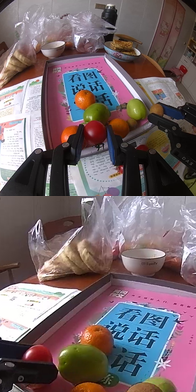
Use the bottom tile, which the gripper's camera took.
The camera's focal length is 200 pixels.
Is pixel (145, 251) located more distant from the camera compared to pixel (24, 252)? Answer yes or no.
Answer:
No
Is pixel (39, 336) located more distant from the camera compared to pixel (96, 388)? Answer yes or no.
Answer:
Yes
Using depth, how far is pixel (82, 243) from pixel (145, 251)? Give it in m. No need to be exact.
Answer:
In the real scene, pixel (82, 243) and pixel (145, 251) are separated by 0.17 meters, point to point.
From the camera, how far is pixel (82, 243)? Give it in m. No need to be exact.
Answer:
From where the picture was taken, pixel (82, 243) is about 0.54 meters away.
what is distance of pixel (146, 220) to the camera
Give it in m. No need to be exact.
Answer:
Pixel (146, 220) lies at roughly 0.50 meters from the camera.
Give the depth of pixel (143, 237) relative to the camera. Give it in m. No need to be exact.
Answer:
From where the picture was taken, pixel (143, 237) is about 0.54 meters away.
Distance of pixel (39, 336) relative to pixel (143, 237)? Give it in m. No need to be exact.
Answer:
Going straight from pixel (143, 237) to pixel (39, 336) covers 0.41 meters.
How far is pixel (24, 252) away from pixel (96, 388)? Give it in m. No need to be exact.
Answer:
A straight line from pixel (24, 252) to pixel (96, 388) would be 1.24 meters long.
